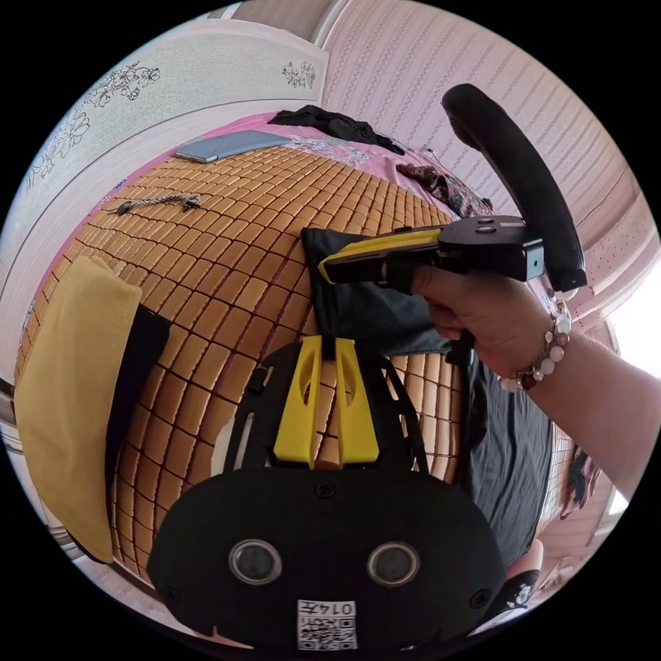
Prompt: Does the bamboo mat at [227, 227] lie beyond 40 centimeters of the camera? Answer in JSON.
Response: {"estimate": false}

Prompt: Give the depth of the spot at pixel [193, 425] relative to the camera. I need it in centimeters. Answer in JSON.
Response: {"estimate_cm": 11.8}

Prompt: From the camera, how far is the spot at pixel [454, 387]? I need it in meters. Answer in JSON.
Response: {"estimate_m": 0.214}

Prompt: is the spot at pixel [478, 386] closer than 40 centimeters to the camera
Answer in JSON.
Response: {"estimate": true}

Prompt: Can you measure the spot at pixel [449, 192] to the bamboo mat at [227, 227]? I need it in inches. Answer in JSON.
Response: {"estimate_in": 27.7}

